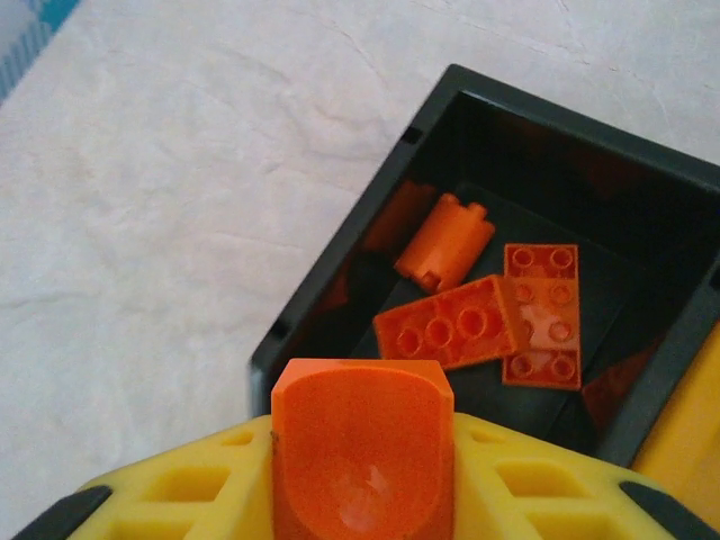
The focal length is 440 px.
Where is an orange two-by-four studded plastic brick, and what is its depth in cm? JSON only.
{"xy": [468, 325], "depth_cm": 18.7}
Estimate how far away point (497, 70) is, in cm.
25.6
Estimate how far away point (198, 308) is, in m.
0.27
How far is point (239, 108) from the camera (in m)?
0.30
